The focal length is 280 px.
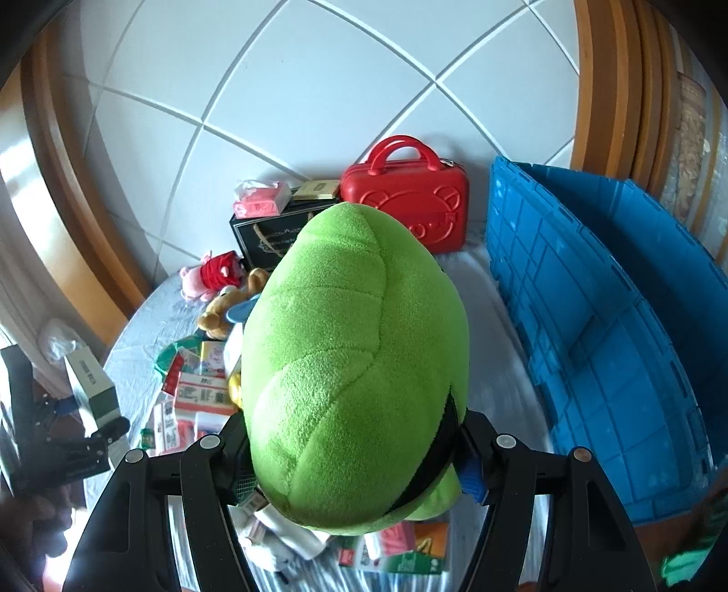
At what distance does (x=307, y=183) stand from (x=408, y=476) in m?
0.733

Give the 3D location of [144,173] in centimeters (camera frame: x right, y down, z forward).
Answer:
(-64.8, -41.9, 58.5)

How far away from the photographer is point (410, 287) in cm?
9.8

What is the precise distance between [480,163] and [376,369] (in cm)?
81.8

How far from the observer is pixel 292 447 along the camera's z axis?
67 millimetres

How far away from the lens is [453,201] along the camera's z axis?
58.2cm

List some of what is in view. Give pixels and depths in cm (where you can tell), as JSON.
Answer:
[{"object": "blue plastic crate", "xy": [614, 342]}, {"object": "big green plush toy", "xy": [355, 364], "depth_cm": 7.4}]

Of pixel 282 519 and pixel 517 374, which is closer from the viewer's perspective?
pixel 282 519

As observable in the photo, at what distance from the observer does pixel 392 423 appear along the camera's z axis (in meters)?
0.071

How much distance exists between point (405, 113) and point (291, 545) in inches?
35.27

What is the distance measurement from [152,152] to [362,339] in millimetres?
890

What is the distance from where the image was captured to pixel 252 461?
0.256 feet

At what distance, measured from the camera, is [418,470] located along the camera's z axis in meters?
0.076

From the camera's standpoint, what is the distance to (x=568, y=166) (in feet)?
2.109

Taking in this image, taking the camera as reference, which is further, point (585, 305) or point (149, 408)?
point (149, 408)

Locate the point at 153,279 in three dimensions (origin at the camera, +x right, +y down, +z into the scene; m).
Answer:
(-0.794, -0.127, 0.872)

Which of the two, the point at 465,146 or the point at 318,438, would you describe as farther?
the point at 465,146

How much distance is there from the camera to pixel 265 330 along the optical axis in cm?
8.9
